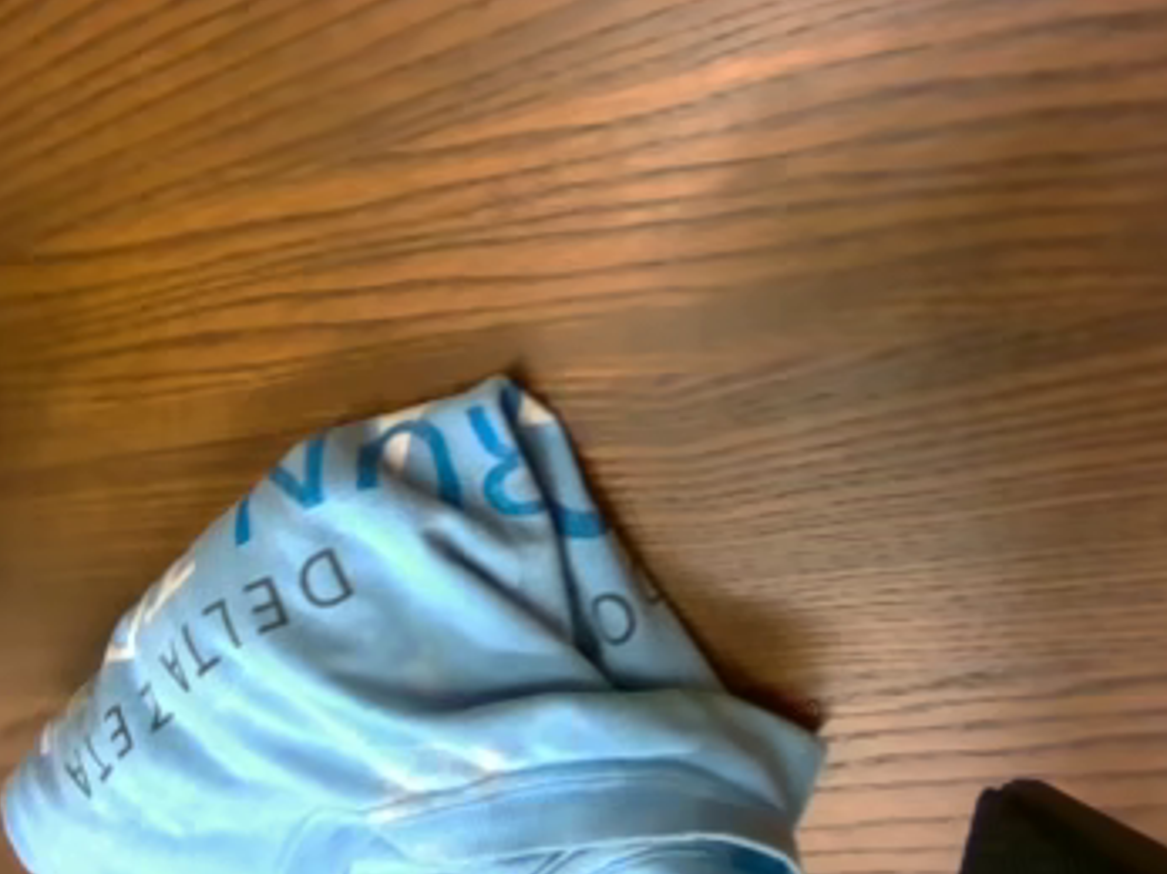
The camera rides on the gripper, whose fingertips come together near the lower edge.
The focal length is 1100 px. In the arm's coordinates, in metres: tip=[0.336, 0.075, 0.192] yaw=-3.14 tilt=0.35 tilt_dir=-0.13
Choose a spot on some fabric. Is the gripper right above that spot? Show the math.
Fabric: pixel (401, 764)
Where the gripper would land: (736, 294)
Gap right in the image ~ -0.069 m
Gap up in the image ~ -0.124 m
Image right, in the arm's axes = (cos(yaw), sin(yaw)) = (cos(-3.14), sin(-3.14)) = (-1.000, -0.002)
Image up, in the arm's axes = (-sin(yaw), cos(yaw)) = (0.002, -1.000)
Move = gap right * image right + gap up * image up = -0.069 * (-1.000, -0.002) + (-0.124) * (0.002, -1.000) = (0.069, 0.124) m
Goal = tip + move = (0.336, 0.075) + (0.069, 0.124) = (0.405, 0.199) m
Length of the move = sqrt(0.069**2 + 0.124**2) = 0.142 m
Lined up (within 0.02 m)? 0.142 >= 0.02, so no
